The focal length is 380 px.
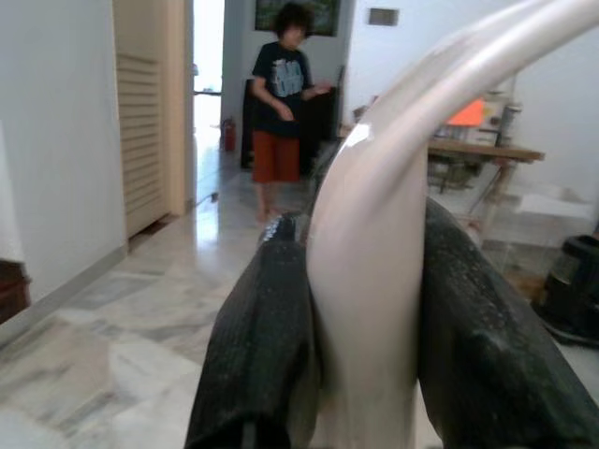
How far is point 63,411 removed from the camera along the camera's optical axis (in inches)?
37.28

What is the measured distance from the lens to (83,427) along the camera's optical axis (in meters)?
0.91

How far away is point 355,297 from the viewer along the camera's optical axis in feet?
0.20

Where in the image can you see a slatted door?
(154, 131)

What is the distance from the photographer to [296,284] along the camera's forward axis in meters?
0.07

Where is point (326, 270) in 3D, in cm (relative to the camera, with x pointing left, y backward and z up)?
(-0.4, -6.3, -0.9)

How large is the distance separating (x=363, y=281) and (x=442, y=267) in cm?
1.4

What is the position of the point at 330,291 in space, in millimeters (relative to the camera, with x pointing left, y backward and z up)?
(-5, -64, -12)

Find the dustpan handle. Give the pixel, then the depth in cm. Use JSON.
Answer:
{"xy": [375, 282], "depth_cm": 6.1}

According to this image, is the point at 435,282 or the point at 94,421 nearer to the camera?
the point at 435,282

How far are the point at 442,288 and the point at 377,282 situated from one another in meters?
0.01

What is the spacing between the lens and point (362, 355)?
6.7cm

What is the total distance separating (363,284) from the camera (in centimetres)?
6.1

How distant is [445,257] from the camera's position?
0.07m

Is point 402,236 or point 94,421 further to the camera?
point 94,421

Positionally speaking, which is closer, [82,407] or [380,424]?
[380,424]

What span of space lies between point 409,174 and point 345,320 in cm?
2.7

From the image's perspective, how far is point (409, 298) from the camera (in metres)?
0.06
